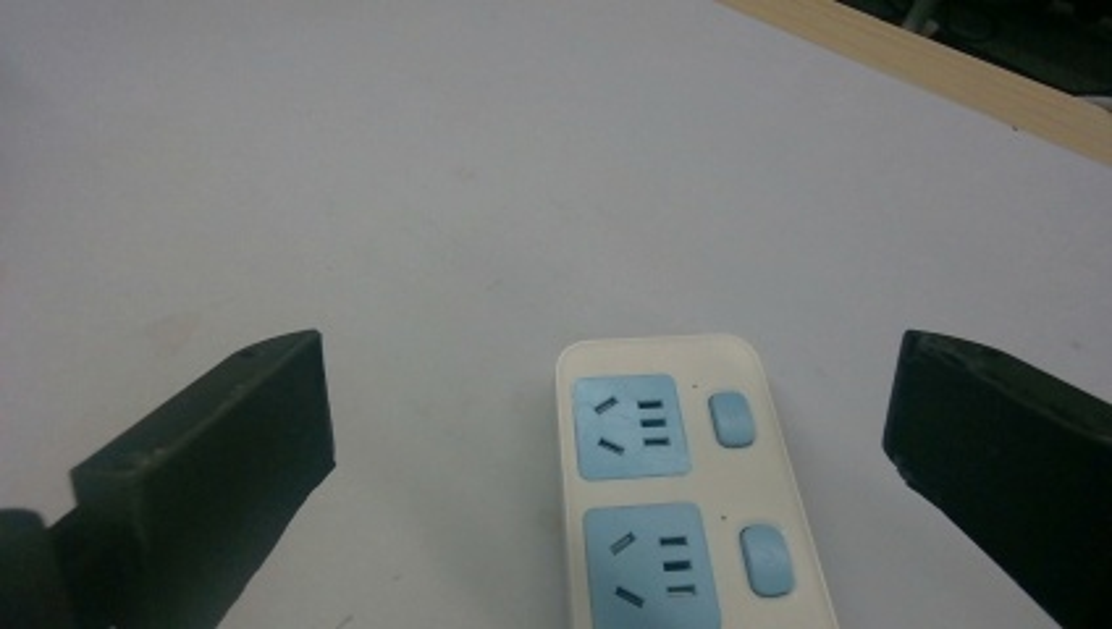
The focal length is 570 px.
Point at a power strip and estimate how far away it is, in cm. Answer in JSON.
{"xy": [693, 556], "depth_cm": 16.0}
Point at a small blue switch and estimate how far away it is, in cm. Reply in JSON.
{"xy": [735, 431], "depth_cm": 17.9}
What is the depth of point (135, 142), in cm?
29.0
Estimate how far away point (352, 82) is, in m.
0.321
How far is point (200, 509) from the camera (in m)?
0.063
